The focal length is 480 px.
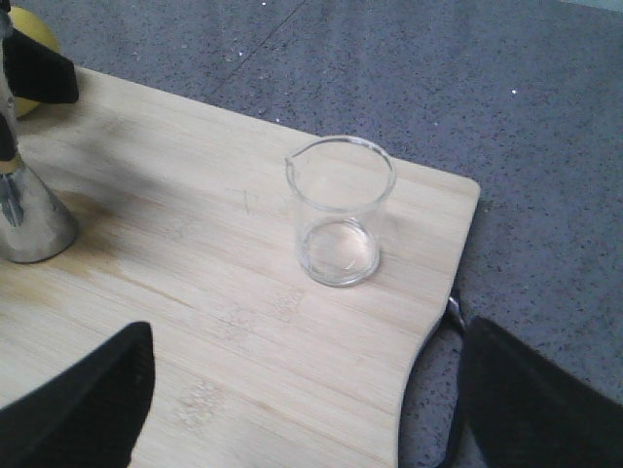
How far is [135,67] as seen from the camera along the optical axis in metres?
0.404

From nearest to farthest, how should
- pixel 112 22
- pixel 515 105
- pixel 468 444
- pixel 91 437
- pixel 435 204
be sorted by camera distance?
pixel 91 437
pixel 468 444
pixel 435 204
pixel 515 105
pixel 112 22

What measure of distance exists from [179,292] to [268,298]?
4.4 centimetres

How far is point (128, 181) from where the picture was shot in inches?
11.39

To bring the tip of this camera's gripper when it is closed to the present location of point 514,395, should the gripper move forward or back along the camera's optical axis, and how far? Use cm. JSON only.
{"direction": "back", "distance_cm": 2.5}

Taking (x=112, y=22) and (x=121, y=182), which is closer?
(x=121, y=182)

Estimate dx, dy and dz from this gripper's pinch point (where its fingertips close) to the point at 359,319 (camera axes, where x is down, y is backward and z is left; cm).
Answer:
(1.3, -10.9, -2.0)

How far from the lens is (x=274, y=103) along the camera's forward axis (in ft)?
1.225

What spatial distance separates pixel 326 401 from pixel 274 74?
285mm

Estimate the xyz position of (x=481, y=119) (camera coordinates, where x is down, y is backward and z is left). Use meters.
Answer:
(-0.079, -0.363, -0.126)

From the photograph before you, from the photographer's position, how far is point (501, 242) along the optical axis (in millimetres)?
282

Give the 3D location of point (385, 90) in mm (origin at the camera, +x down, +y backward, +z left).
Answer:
(-108, -388, -57)

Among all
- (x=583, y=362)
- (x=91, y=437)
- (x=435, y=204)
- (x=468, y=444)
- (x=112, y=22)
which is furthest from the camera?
(x=112, y=22)

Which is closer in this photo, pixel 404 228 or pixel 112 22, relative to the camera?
pixel 404 228

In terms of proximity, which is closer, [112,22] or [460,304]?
[460,304]

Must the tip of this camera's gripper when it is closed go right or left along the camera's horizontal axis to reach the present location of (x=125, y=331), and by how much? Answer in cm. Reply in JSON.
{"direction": "left", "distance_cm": 4.3}

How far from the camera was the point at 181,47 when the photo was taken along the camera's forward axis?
428mm

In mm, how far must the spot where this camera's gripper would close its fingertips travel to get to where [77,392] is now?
55

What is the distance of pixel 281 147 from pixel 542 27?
315 mm

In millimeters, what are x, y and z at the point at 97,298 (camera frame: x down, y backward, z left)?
(36, -234, 106)

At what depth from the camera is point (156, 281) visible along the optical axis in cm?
24.1

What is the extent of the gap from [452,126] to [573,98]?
0.358 ft

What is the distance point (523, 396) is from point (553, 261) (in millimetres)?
207

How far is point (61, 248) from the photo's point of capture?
25.2 cm

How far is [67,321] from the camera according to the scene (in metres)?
0.225

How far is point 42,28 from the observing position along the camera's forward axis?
1.059ft
